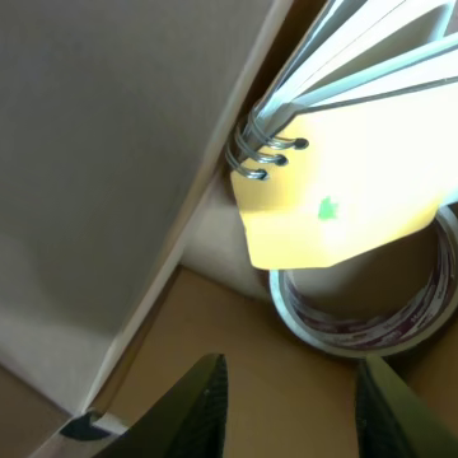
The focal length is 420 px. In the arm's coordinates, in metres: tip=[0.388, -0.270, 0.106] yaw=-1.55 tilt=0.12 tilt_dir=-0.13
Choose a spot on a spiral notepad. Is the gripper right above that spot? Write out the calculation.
Spiral notepad: at (351, 148)
Spot straight below the gripper: (281, 264)
Gap right in the image ≈ 0.019 m
Gap up in the image ≈ 0.047 m
Image right, in the arm's axes = (cos(yaw), sin(yaw)) = (cos(-1.55), sin(-1.55)) = (0.021, -1.000)
Image up, in the arm's axes = (-sin(yaw), cos(yaw)) = (1.000, 0.021)
Move = gap right × image right + gap up × image up = 0.019 × (0.021, -1.000) + 0.047 × (1.000, 0.021) = (0.047, -0.018) m
Goal = tip + move = (0.388, -0.270) + (0.047, -0.018) = (0.435, -0.288) m
Distance to move = √(0.047² + (-0.018)²) = 0.050 m
Lined up (within 0.02 m)? 0.050 ≥ 0.02, so no
